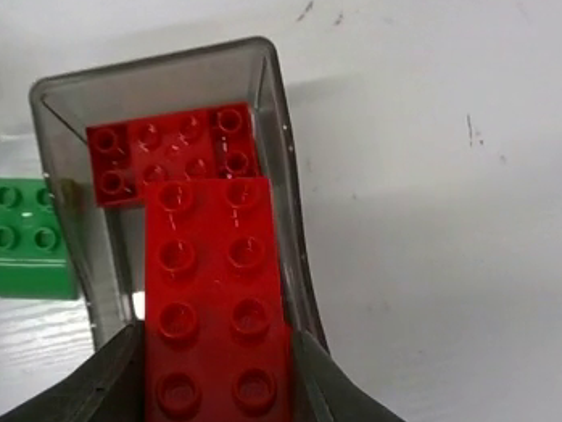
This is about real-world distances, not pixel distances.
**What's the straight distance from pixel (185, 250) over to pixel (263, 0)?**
16.1 cm

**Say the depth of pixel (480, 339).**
26.3 cm

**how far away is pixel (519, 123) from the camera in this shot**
27.6 cm

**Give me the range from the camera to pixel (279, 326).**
14.1 cm

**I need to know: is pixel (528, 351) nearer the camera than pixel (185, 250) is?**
no

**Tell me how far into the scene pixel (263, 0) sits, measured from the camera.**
27.6 cm

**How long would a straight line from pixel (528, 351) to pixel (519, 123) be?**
9.6 cm

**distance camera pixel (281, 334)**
14.0 cm

